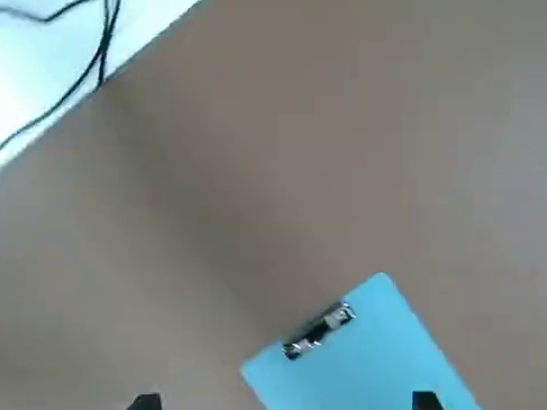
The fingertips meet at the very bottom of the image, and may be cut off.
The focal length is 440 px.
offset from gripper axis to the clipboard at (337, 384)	right: 4 centimetres, then down: 17 centimetres
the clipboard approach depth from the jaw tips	37 centimetres
